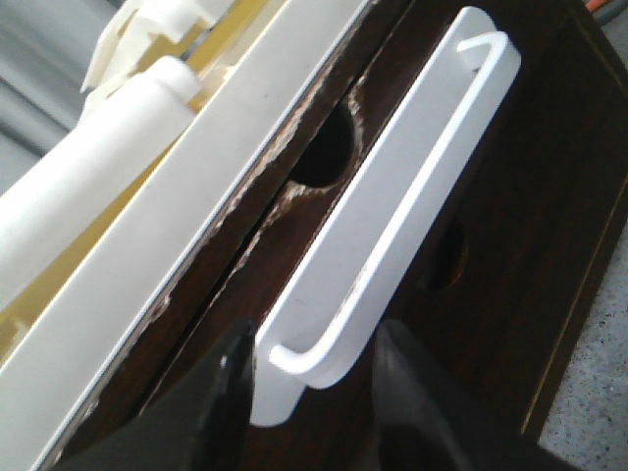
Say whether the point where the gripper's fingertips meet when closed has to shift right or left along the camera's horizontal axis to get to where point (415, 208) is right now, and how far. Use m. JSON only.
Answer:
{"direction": "right", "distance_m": 0.037}

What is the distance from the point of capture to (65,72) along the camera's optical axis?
653 mm

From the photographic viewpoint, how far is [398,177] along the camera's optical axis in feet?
0.660

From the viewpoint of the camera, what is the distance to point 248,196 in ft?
0.606

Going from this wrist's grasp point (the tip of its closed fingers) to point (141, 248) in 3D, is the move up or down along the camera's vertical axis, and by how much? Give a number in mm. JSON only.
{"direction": "up", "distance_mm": 21}

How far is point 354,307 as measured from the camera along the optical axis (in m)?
0.165

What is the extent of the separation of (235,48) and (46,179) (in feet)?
0.290

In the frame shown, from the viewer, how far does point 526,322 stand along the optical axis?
0.255 metres

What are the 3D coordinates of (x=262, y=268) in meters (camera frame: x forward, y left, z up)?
(0.185, 0.020, -0.020)

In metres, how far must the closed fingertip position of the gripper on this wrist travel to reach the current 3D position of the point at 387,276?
0.062

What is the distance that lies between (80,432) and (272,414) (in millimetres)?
65

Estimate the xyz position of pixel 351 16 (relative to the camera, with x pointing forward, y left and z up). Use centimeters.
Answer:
(21.8, -1.7, 8.9)

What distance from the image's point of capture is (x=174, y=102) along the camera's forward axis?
7.13 inches

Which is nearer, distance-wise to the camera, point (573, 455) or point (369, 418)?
point (369, 418)

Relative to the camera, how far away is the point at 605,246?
11.26 inches

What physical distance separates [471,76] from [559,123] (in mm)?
82

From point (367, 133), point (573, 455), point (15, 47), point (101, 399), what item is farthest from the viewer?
point (15, 47)

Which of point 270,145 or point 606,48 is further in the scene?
point 606,48

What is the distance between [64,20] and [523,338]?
0.662m

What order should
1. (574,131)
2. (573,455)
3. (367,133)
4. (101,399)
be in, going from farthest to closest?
(574,131) → (573,455) → (367,133) → (101,399)

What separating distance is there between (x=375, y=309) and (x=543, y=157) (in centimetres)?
15.1

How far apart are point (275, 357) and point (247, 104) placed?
9.8 cm

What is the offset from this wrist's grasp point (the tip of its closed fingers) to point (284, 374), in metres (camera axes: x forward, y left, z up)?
(0.066, 0.011, -0.027)

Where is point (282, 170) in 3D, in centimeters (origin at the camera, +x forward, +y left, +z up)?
(19.0, 1.3, 1.8)

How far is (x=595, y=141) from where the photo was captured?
28.2 centimetres

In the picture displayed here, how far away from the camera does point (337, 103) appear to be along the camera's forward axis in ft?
0.670

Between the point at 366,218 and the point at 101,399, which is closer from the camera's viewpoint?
the point at 101,399
